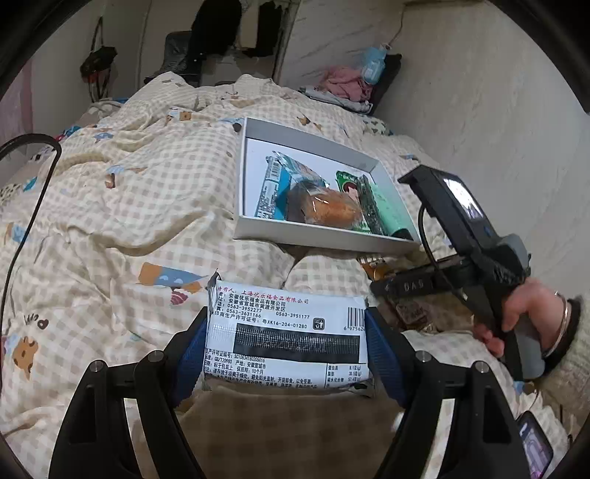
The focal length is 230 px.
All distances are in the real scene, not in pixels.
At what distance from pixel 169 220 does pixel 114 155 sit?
9.02 inches

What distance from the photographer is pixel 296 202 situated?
25.5 cm

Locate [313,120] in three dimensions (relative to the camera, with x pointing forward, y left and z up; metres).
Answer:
(0.443, -0.056, 0.292)

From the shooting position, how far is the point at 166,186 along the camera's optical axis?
0.728 feet

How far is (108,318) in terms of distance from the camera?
142 mm

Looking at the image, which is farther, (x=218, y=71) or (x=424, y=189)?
(x=218, y=71)

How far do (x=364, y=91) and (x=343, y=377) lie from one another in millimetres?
1545

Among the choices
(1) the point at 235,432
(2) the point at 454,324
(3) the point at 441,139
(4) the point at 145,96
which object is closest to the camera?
(1) the point at 235,432

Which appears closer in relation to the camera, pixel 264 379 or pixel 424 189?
pixel 264 379

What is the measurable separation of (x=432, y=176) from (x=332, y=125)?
0.361m

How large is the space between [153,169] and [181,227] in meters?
0.100

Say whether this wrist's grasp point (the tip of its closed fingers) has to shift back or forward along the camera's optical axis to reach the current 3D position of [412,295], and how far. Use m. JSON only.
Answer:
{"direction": "forward", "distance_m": 0.038}

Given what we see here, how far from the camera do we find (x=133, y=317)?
138 millimetres

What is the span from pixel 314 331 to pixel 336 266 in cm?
17.4

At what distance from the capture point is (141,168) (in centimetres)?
23.2

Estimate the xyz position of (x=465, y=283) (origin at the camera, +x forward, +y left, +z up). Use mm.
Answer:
(129, -131, -24)

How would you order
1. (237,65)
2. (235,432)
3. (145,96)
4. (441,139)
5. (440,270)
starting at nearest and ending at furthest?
(235,432), (440,270), (145,96), (441,139), (237,65)

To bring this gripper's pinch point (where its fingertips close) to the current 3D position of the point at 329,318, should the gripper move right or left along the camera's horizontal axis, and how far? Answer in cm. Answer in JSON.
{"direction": "right", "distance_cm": 2.0}

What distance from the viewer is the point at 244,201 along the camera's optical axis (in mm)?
256

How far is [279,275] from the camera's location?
0.221 m

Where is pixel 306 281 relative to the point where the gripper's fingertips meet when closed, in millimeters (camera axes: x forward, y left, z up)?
(114, -19, 2)

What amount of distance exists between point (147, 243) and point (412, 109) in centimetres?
133.9

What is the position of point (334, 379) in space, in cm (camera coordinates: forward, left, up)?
(9.0, -2.1, -5.8)

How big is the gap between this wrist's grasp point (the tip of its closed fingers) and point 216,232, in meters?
0.118

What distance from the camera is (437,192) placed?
0.147 m

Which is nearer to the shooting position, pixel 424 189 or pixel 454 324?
pixel 424 189

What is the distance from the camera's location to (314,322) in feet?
0.338
